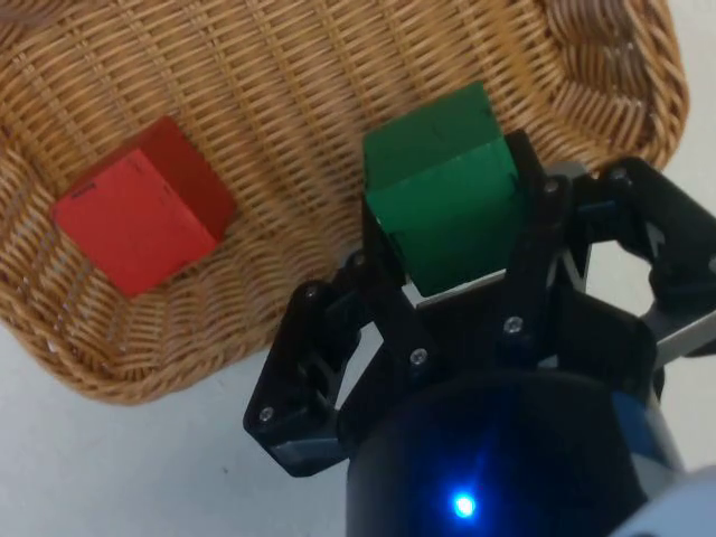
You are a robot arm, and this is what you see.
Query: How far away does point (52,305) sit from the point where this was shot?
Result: About 30.8 centimetres.
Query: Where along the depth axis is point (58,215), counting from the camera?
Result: About 27.2 centimetres.
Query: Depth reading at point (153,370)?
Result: About 32.0 centimetres.
